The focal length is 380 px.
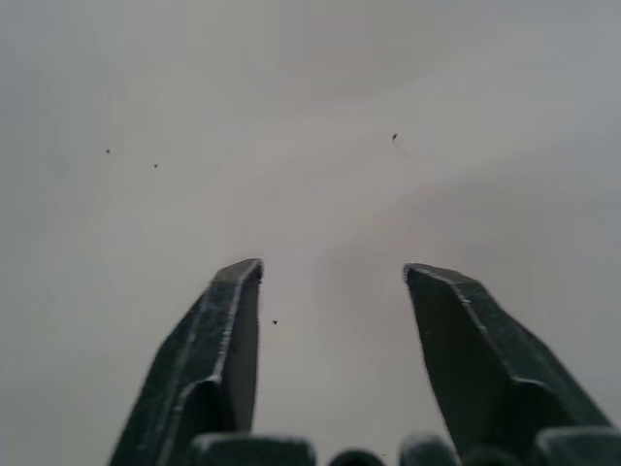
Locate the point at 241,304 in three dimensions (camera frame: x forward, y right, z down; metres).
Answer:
(0.074, -0.015, 0.014)

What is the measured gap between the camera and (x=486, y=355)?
65 mm

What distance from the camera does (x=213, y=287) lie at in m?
0.076

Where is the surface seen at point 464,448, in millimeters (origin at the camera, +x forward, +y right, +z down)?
(71, 28, 40)

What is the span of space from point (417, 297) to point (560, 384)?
0.037 m

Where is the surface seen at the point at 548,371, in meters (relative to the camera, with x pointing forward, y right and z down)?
(0.061, 0.038, 0.022)

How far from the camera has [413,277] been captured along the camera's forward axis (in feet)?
0.324

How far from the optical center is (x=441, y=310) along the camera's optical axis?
80mm

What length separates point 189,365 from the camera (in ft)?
0.200

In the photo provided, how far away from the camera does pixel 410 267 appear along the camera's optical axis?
103mm

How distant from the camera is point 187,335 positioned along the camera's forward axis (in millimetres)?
66

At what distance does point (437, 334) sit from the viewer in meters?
0.082

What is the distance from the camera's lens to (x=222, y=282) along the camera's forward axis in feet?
0.256
